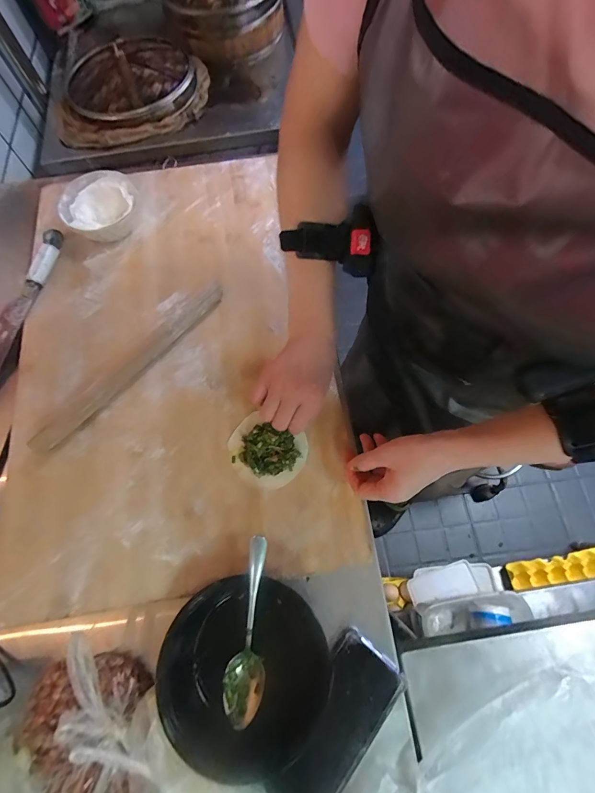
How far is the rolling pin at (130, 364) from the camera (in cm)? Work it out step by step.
Opposite edges: (34, 451), (221, 288)
Physical size across the view ≈ 33.8 cm
Size in pixels = √((221 − 34)² + (451 − 288)²) = 248 px
Focal length ≈ 360 px
Depth = focal length × physical size / size in pixels = 360 × 33.8 / 248 = 49.1 cm
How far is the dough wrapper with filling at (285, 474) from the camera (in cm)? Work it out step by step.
Opposite edges: (229, 437), (302, 469)
Physical size across the view ≈ 9.8 cm
Size in pixels = √((302 − 229)² + (469 − 437)²) = 80 px
Depth = focal length × physical size / size in pixels = 360 × 9.8 / 80 = 44.1 cm
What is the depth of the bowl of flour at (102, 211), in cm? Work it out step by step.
Opposite edges: (57, 206), (136, 206)
Physical size across the view ≈ 12.4 cm
Size in pixels = 136 − 57 = 79 px
Depth = focal length × physical size / size in pixels = 360 × 12.4 / 79 = 56.5 cm
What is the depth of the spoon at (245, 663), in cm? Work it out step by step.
Opposite edges: (250, 541), (249, 724)
Physical size across the view ≈ 19.5 cm
Size in pixels = √((250 − 249)² + (724 − 541)²) = 183 px
Depth = focal length × physical size / size in pixels = 360 × 19.5 / 183 = 38.4 cm
